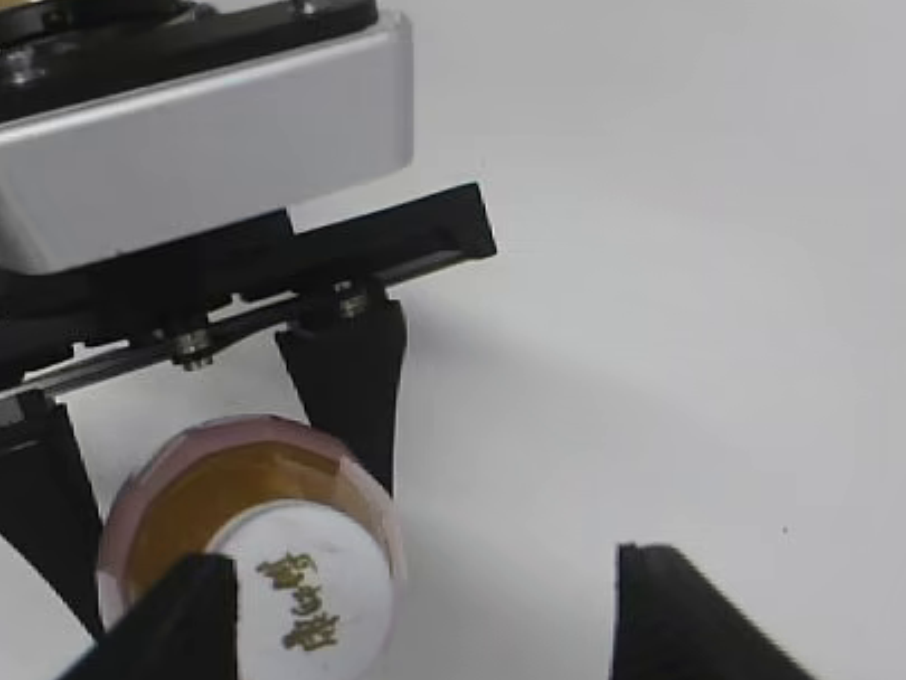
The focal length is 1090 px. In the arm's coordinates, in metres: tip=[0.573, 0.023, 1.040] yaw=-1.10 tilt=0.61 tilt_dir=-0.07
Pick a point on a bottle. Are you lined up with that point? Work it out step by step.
Bottle: at (171, 515)
Spot straight below the gripper: (330, 594)
Offset right in the image ≈ -0.017 m
Offset up in the image ≈ 0.011 m
Image right, in the arm's axes = (cos(yaw), sin(yaw)) = (cos(-1.10), sin(-1.10)) = (0.454, -0.891)
Image up, in the arm's axes = (-sin(yaw), cos(yaw)) = (0.891, 0.454)
Move = offset right * image right + offset up * image up = -0.017 * (0.454, -0.891) + 0.011 * (0.891, 0.454) = (0.002, 0.020) m
New position = tip + move = (0.573, 0.023) + (0.002, 0.020) = (0.575, 0.043) m
Distance to move = sqrt(0.002^2 + 0.020^2) = 0.02010 m
Lined up (within 0.02 m)? 0.02010 >= 0.02, so no
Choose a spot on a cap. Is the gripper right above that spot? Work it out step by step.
Cap: at (303, 611)
Spot straight below the gripper: (330, 594)
Offset right in the image ≈ -0.004 m
Offset up in the image ≈ -0.002 m
Image right, in the arm's axes = (cos(yaw), sin(yaw)) = (cos(-1.10), sin(-1.10)) = (0.454, -0.891)
Image up, in the arm's axes = (-sin(yaw), cos(yaw)) = (0.891, 0.454)
Move = offset right * image right + offset up * image up = -0.004 * (0.454, -0.891) + (-0.002) * (0.891, 0.454) = (-0.004, 0.003) m
New position = tip + move = (0.573, 0.023) + (-0.004, 0.003) = (0.569, 0.026) m
Distance to move = sqrt((-0.004)^2 + 0.003^2) = 0.005 m
Lined up (within 0.02 m)? 0.005 < 0.02, so yes
